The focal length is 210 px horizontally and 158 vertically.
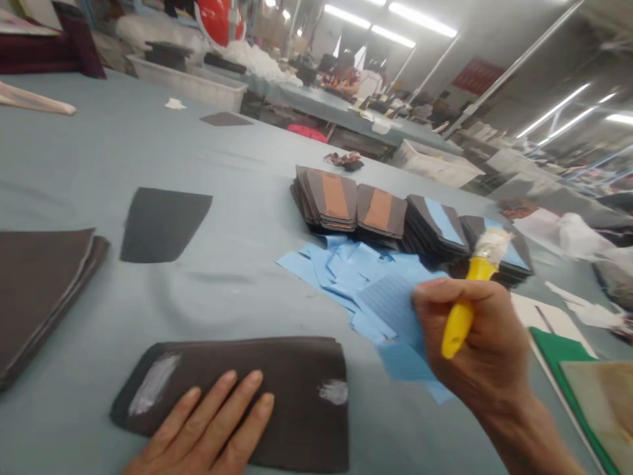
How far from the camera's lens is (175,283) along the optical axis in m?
0.268

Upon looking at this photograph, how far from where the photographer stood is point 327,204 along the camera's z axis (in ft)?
1.424

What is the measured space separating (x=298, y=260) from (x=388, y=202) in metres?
0.302

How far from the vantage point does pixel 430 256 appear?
0.469m

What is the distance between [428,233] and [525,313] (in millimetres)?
327

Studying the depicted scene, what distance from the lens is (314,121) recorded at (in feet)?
10.142

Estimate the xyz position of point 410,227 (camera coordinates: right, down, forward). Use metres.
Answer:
(0.227, -0.032, 0.536)

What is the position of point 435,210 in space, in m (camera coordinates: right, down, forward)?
(0.292, -0.087, 0.553)

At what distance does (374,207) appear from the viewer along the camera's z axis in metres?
0.482

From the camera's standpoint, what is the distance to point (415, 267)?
429 millimetres

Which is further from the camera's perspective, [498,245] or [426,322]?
[498,245]

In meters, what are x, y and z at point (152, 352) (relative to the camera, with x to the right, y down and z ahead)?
(-0.171, 0.160, 0.200)

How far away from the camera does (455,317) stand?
0.158 m

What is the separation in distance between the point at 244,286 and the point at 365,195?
38.5cm

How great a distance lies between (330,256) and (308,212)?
0.130 m

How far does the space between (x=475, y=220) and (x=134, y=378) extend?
0.743 meters

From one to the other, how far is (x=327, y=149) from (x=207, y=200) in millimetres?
677

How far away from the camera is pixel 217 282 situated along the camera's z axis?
0.958 feet

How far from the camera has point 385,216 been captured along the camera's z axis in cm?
46.3
